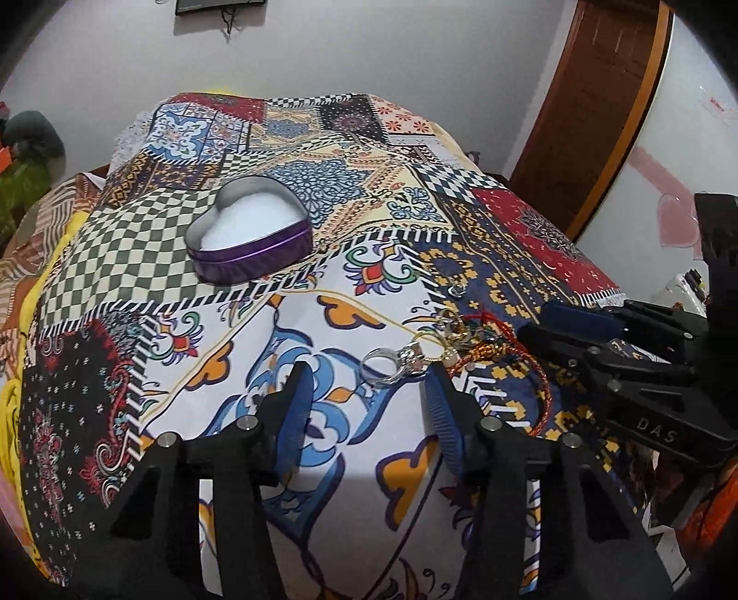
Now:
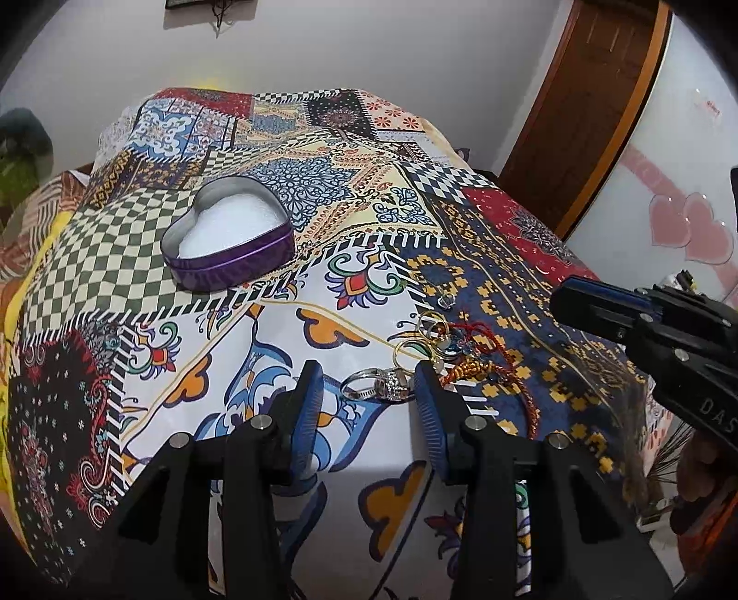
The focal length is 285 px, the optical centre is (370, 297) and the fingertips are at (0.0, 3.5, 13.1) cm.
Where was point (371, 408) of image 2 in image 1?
[387, 387]
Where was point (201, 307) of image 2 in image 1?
[223, 297]
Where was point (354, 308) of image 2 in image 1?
[371, 294]
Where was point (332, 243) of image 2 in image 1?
[349, 238]
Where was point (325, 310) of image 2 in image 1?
[344, 296]
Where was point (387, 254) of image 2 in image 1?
[401, 247]
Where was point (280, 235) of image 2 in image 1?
[299, 230]
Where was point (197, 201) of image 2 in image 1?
[218, 199]
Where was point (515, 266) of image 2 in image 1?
[523, 261]
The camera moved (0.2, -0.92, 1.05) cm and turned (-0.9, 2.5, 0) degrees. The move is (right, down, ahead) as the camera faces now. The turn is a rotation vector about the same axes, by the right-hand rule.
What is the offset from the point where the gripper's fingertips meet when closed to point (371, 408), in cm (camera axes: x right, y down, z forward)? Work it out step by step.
In image 1: (387, 387)
Lens distortion: too large to triangulate
Depth by eye ≈ 11.8 cm
Right of the camera ≈ 0.1 cm
Down from the camera ≈ 4.9 cm
From the fingertips = (right, down, depth) - fingertips = (0.1, 4.9, 11.8) - (0.0, 3.5, 13.1) = (0.1, 1.4, -1.3) cm
Between the fingers? maybe
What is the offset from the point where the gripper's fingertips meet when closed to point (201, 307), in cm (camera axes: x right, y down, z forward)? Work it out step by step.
In image 1: (223, 297)
Lens distortion: noticeable, but triangulation still works here
Corrected for the turn = (223, 297) rotated by (0.9, -2.5, 0) degrees = (207, 292)
Disparity in y = 292 - 307 = -15 px
Pixels from centre = 292 - 297 = -5 px
Depth = (focal length × move down - pixels from centre × move ahead) / disparity = (285 × (-0.92) - (-5) × 1.05) / (-15) = (-262.2 - (-5.25)) / (-15) = -256.95 / (-15) = 17.1 cm
Right of the camera ≈ -11.6 cm
Down from the camera ≈ 0.7 cm
From the fingertips = (right, down, depth) - fingertips = (-11.6, 0.7, 17.1) - (0.0, 3.5, 13.1) = (-11.6, -2.8, 4.0) cm
Between the fingers? no
